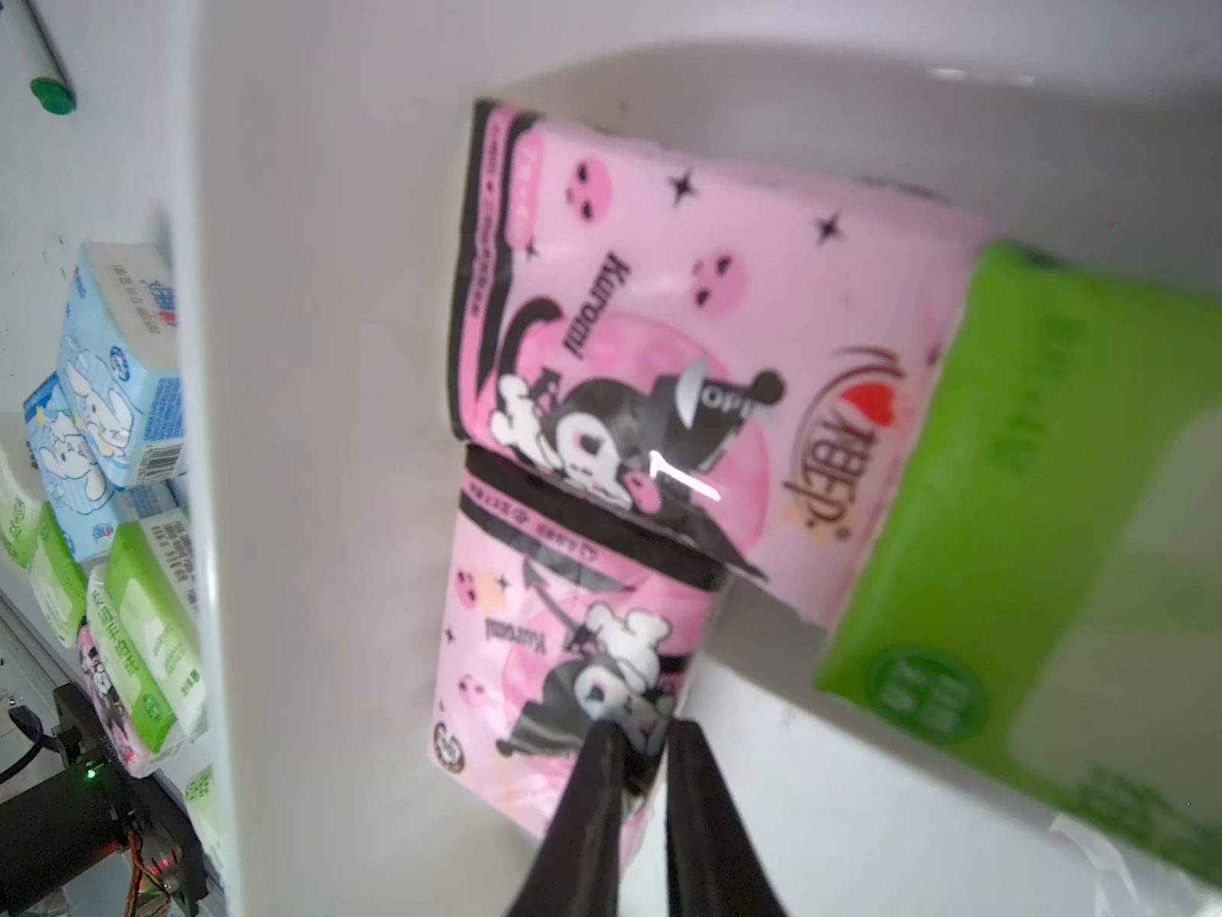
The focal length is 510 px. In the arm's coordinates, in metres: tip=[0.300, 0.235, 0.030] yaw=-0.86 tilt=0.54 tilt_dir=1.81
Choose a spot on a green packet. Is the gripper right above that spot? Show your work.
Green packet: pixel (148, 708)
Going straight down, the gripper lands at: (632, 749)
Offset right in the picture: about -0.246 m
Offset up in the picture: about -0.084 m (as if seen from straight overhead; perspective puts the point's pixel above the landing spot)
Picture right, in the arm's axes = (cos(yaw), sin(yaw)) = (cos(-0.86), sin(-0.86)) = (0.652, -0.758)
Picture up, in the arm's axes = (-sin(yaw), cos(yaw)) = (0.758, 0.652)
Move = offset right * picture right + offset up * picture up = -0.246 * (0.652, -0.758) + (-0.084) * (0.758, 0.652) = (-0.224, 0.132) m
New position = tip + move = (0.300, 0.235) + (-0.224, 0.132) = (0.076, 0.367) m
Length of the move = sqrt((-0.224)^2 + 0.132^2) = 0.260 m
Lined up (within 0.02 m)? 0.260 >= 0.02, so no
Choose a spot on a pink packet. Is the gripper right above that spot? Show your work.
Pink packet: pixel (708, 316)
Going straight down, the gripper lands at: (632, 749)
Offset right in the picture: about 0.015 m
Offset up in the picture: about 0.073 m
Picture right, in the arm's axes = (cos(yaw), sin(yaw)) = (cos(-0.86), sin(-0.86)) = (0.652, -0.758)
Picture up, in the arm's axes = (-sin(yaw), cos(yaw)) = (0.758, 0.652)
Move = offset right * picture right + offset up * picture up = 0.015 * (0.652, -0.758) + 0.073 * (0.758, 0.652) = (0.065, 0.036) m
New position = tip + move = (0.300, 0.235) + (0.065, 0.036) = (0.365, 0.271) m
Length of the move = sqrt(0.065^2 + 0.036^2) = 0.074 m
Lined up (within 0.02 m)? 0.074 >= 0.02, so no
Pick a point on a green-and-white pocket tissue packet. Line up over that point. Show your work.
Green-and-white pocket tissue packet: pixel (148, 578)
Going straight down, the gripper lands at: (632, 749)
Offset right in the picture: about -0.213 m
Offset up in the picture: about -0.017 m (as if seen from straight overhead; perspective puts the point's pixel above the landing spot)
Picture right, in the arm's axes = (cos(yaw), sin(yaw)) = (cos(-0.86), sin(-0.86)) = (0.652, -0.758)
Picture up, in the arm's axes = (-sin(yaw), cos(yaw)) = (0.758, 0.652)
Move = offset right * picture right + offset up * picture up = -0.213 * (0.652, -0.758) + (-0.017) * (0.758, 0.652) = (-0.152, 0.150) m
New position = tip + move = (0.300, 0.235) + (-0.152, 0.150) = (0.148, 0.385) m
Length of the move = sqrt((-0.152)^2 + 0.150^2) = 0.214 m
Lined up before the move (within 0.02 m)? 0.214 >= 0.02, so no
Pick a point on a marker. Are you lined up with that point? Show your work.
Marker: pixel (46, 81)
Going straight down, the gripper lands at: (632, 749)
Offset right in the picture: about -0.258 m
Offset up in the picture: about 0.155 m
Picture right, in the arm's axes = (cos(yaw), sin(yaw)) = (cos(-0.86), sin(-0.86)) = (0.652, -0.758)
Picture up, in the arm's axes = (-sin(yaw), cos(yaw)) = (0.758, 0.652)
Move = offset right * picture right + offset up * picture up = -0.258 * (0.652, -0.758) + 0.155 * (0.758, 0.652) = (-0.051, 0.297) m
New position = tip + move = (0.300, 0.235) + (-0.051, 0.297) = (0.249, 0.532) m
Length of the move = sqrt((-0.051)^2 + 0.297^2) = 0.301 m
Lined up (within 0.02 m)? 0.301 >= 0.02, so no
